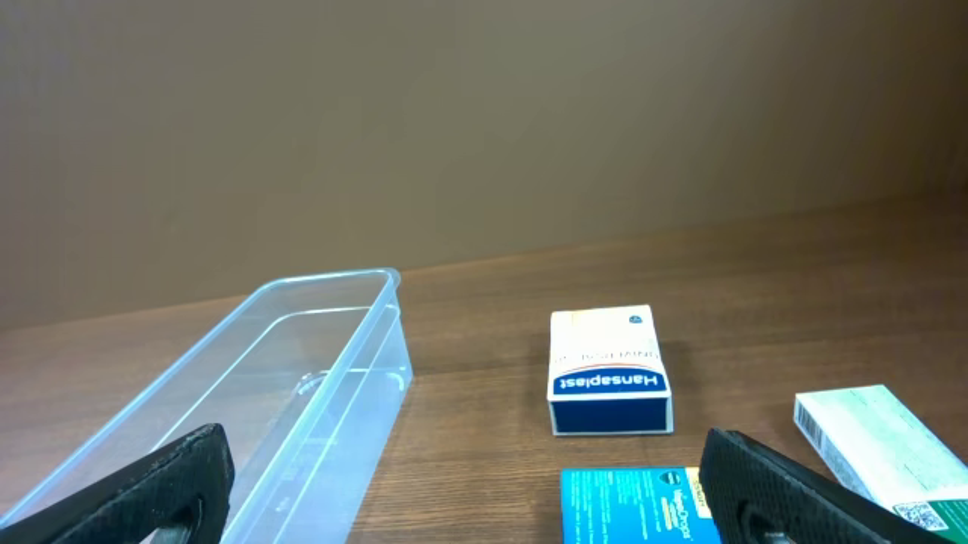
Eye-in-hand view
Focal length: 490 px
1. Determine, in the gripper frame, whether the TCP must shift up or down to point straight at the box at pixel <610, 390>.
down
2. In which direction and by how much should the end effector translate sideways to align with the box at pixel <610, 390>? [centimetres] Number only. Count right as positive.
8.4
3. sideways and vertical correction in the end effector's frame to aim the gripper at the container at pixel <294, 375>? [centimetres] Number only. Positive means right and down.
[-17.0, 20.0]
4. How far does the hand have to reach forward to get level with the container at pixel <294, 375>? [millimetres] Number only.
291
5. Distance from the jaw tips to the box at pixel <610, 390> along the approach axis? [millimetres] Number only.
188
